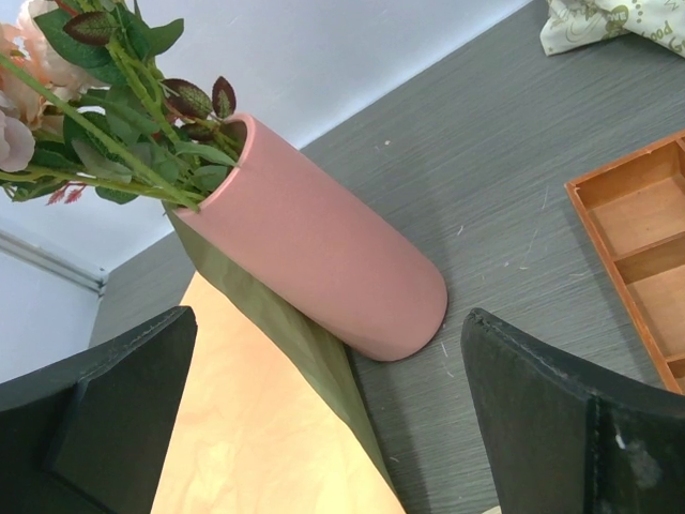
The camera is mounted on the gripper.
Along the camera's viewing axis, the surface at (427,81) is 0.678 metres out.
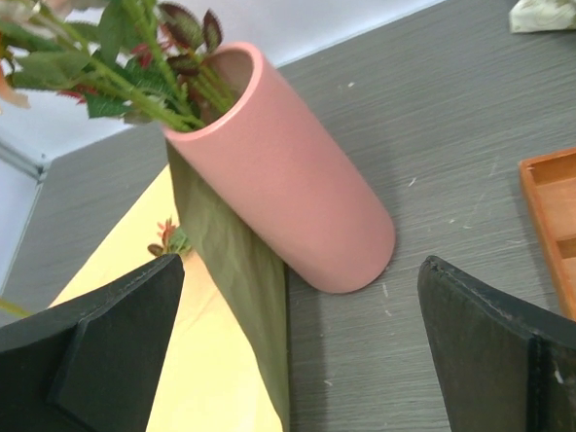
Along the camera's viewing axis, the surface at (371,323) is 0.443 metres out.
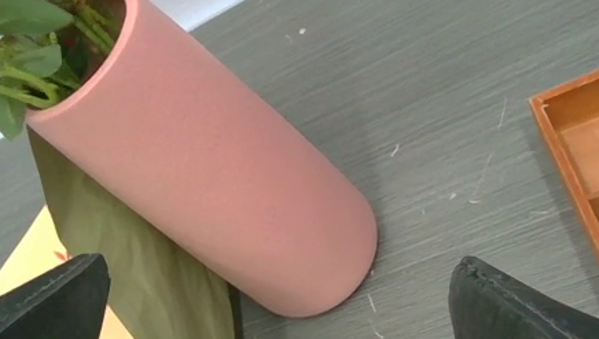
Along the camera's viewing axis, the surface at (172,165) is 0.317 metres out.
